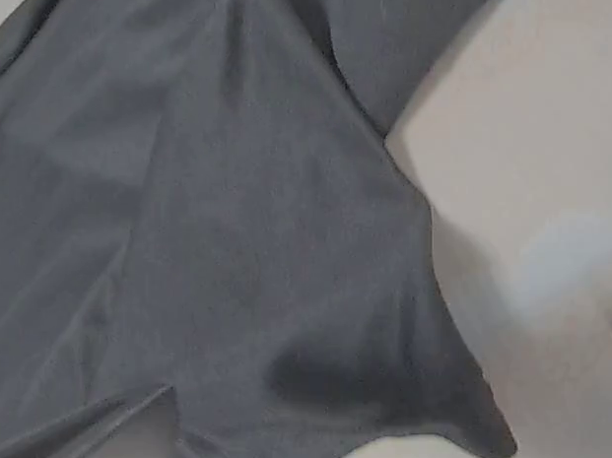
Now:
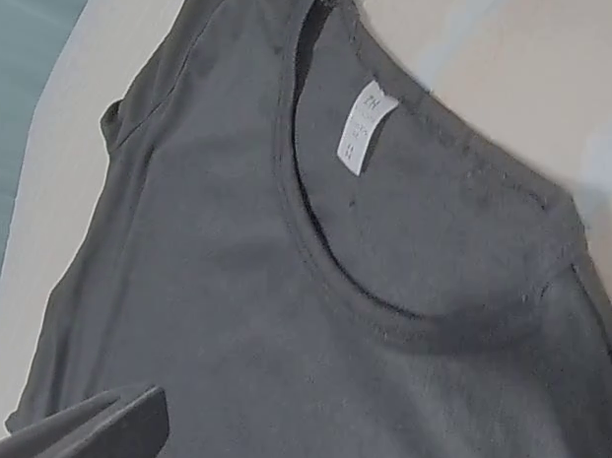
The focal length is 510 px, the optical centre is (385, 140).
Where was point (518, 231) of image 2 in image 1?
out of view
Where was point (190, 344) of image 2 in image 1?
[115, 115]
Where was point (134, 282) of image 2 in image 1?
[54, 70]
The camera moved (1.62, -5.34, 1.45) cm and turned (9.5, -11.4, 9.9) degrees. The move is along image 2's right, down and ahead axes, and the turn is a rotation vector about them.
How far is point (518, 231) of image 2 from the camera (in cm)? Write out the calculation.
In image 1: out of view, so can't triangulate
Depth by eye: about 13.2 cm
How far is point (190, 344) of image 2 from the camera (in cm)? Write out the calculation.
In image 1: (115, 115)
Lens distortion: too large to triangulate
Depth by eye: about 23.0 cm
